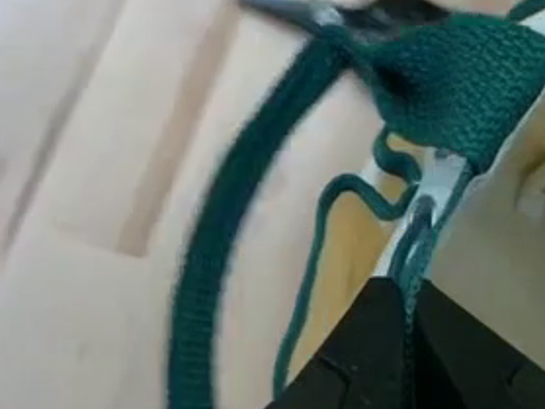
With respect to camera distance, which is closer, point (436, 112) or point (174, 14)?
point (436, 112)

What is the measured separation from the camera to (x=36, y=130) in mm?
236

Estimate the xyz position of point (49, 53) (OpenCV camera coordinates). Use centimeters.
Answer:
(-8.1, -5.5, 24.1)

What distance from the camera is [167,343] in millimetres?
227

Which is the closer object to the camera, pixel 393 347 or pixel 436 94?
pixel 393 347

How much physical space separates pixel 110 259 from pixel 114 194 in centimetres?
2.3

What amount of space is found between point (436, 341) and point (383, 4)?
20.7 cm

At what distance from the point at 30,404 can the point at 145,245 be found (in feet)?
0.207

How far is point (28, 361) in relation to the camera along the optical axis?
221 mm

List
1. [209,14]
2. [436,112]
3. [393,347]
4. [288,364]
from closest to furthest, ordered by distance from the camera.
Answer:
[393,347]
[436,112]
[288,364]
[209,14]

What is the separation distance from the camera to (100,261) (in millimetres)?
229

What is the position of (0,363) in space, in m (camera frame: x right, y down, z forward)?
(-0.089, 0.052, 0.220)

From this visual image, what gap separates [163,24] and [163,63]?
1.6 centimetres

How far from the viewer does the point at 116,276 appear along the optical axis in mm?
229

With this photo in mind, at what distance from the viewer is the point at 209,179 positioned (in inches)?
9.41

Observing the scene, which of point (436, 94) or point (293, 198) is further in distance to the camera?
point (293, 198)

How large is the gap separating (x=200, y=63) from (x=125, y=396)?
0.406 feet

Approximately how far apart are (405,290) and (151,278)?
14.7 centimetres

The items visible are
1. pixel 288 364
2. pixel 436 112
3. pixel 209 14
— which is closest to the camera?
pixel 436 112

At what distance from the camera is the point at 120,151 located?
9.35 inches

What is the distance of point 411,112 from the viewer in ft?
0.371

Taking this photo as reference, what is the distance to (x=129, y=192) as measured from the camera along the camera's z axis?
235 mm

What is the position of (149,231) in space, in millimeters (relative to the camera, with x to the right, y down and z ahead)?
(-43, 10, 233)
